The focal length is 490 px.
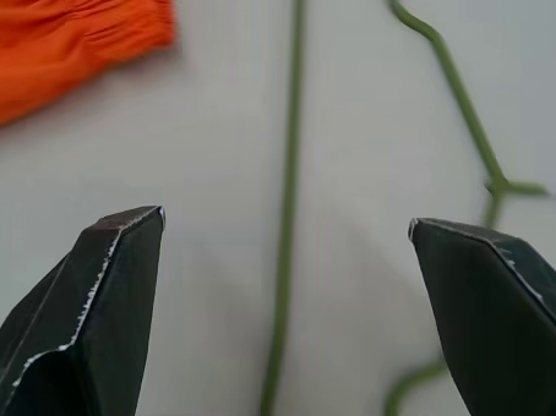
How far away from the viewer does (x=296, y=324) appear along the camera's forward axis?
131 mm

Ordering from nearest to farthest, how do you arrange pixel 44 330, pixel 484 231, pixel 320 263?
1. pixel 44 330
2. pixel 484 231
3. pixel 320 263

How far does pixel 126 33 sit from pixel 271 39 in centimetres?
5.1

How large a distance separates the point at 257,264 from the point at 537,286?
0.082 m

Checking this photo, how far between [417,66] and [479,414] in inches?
5.18

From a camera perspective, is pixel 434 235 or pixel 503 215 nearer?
pixel 434 235

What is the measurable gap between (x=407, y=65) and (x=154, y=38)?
90mm

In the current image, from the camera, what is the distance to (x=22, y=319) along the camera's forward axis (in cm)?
6.1

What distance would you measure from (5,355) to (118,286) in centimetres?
1.7

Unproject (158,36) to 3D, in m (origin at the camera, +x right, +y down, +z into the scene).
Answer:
(-0.040, -0.057, 0.157)

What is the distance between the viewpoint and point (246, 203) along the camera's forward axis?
147 millimetres

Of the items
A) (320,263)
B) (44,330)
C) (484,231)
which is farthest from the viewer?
(320,263)

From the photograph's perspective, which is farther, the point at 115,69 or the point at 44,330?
the point at 115,69

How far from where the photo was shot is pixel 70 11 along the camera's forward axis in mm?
156

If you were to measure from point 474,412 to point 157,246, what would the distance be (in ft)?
0.206

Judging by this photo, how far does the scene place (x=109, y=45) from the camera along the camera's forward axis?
0.153 m

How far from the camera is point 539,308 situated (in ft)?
0.213

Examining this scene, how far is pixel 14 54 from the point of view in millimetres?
149

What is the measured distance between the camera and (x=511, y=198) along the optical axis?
0.159 metres

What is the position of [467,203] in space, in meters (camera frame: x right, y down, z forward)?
(0.060, -0.002, 0.157)

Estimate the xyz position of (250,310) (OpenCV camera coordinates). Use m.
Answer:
(-0.008, 0.028, 0.132)

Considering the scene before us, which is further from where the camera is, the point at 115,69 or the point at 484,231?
the point at 115,69

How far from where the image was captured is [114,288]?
67 mm
